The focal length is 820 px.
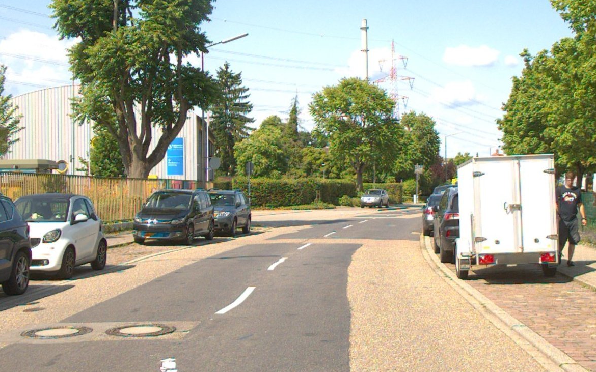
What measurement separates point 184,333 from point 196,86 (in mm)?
27769

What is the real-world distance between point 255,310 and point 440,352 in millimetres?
3349

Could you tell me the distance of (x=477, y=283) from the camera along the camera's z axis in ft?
46.6

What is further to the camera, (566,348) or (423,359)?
(566,348)

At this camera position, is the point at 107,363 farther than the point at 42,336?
No

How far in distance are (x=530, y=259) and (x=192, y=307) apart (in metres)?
6.05

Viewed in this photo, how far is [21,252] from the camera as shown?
13.1 metres

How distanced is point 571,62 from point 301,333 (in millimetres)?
17071

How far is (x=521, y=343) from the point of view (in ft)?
28.4

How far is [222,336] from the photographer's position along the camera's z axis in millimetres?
8785

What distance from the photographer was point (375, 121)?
78.4 metres

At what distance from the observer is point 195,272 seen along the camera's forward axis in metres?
16.4

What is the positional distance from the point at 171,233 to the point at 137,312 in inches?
567

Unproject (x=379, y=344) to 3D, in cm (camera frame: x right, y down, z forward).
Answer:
(82, 153, 831)

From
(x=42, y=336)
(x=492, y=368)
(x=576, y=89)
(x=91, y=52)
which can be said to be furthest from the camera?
(x=91, y=52)

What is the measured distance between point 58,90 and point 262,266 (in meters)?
51.6

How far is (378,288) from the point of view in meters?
13.2

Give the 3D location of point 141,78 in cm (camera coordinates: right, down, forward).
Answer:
(-664, -436, 3497)

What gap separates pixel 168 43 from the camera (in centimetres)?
3399

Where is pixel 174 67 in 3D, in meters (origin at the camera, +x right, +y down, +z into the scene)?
(-5.26, -4.85, 35.30)

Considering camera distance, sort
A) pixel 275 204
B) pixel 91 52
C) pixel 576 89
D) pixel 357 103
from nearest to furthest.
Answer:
pixel 576 89
pixel 91 52
pixel 275 204
pixel 357 103

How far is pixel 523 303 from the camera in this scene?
38.2 feet

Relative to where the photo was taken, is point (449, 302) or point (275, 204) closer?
point (449, 302)
